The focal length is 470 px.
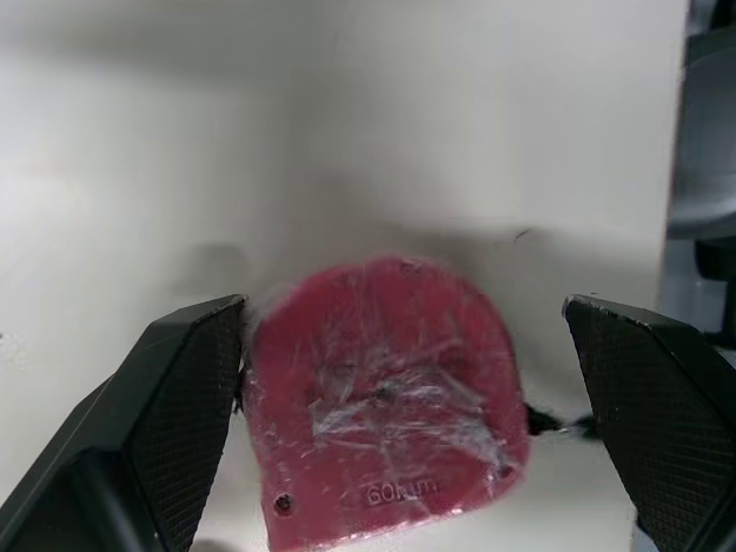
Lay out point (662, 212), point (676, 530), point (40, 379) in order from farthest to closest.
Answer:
point (662, 212) → point (40, 379) → point (676, 530)

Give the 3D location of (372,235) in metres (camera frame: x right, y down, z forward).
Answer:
(0.001, -0.009, 0.110)

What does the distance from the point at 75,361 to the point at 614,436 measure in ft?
0.361

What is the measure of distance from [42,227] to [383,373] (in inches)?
3.14

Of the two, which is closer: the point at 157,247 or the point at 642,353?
the point at 642,353

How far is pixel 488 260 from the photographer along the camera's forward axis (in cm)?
11.4

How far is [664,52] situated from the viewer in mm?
124

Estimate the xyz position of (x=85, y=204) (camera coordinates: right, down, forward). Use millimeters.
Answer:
(-62, -16, 101)

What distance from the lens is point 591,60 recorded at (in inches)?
4.72

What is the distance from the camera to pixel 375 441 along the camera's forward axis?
8.5 centimetres

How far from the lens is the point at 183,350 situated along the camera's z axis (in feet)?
0.229

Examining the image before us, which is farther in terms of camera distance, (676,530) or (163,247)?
(163,247)

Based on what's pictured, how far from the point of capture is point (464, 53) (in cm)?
11.5

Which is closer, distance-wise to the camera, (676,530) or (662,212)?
(676,530)

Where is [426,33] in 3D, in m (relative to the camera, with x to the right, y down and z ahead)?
(0.014, -0.060, 0.113)

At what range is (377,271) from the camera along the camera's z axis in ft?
0.292

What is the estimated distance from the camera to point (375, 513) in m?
0.085

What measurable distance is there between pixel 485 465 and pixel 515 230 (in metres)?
0.058

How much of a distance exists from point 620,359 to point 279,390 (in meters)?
0.061

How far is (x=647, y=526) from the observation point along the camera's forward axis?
0.242 feet

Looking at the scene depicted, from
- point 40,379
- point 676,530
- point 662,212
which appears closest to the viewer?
point 676,530

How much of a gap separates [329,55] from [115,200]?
59 mm

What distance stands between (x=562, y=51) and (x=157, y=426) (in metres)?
0.124
